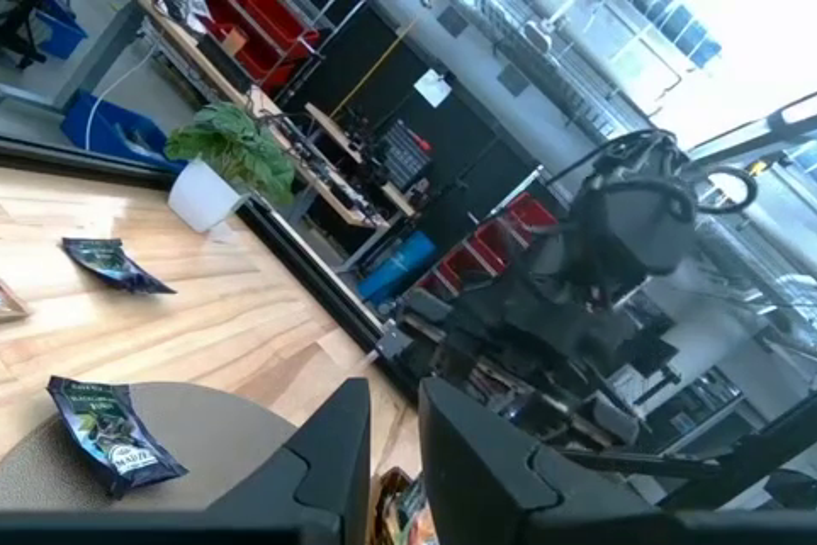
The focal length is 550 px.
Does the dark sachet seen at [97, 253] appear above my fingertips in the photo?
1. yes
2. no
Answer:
1
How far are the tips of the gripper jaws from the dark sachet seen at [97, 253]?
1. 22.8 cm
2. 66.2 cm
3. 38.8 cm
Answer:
3
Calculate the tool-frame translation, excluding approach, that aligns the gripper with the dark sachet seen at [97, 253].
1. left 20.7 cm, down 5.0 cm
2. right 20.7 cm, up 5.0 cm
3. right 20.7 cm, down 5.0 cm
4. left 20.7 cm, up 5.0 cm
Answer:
1
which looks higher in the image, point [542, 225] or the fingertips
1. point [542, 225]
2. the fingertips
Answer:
1
